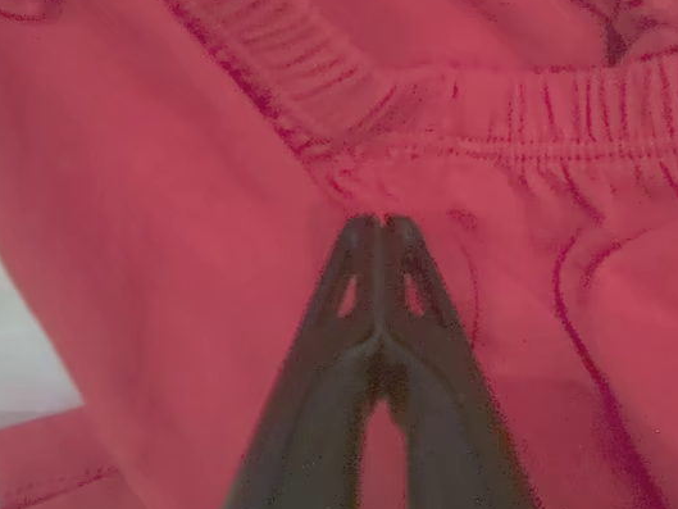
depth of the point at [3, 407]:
15.6 centimetres
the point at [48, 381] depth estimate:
15.4 centimetres
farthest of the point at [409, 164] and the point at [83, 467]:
the point at [83, 467]
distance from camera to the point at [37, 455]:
15.6 centimetres
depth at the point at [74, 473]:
15.6 centimetres
